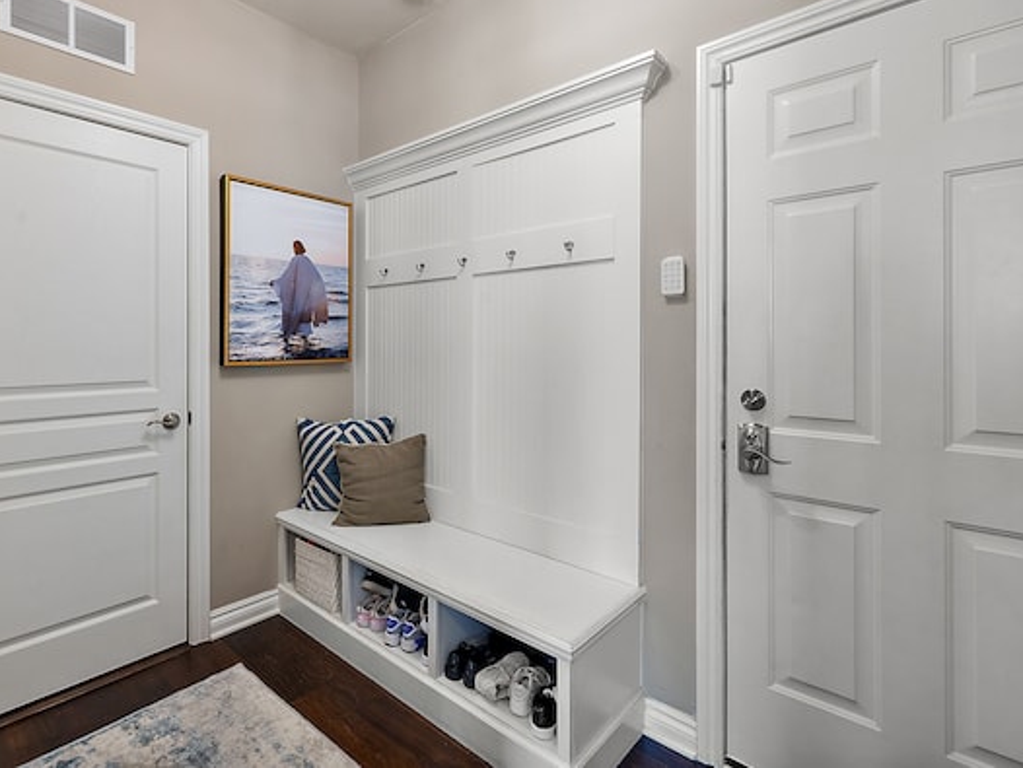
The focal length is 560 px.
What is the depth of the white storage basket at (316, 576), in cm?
233.6
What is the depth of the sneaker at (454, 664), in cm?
183.7
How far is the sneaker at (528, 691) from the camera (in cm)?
167.1
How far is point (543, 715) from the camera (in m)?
1.595
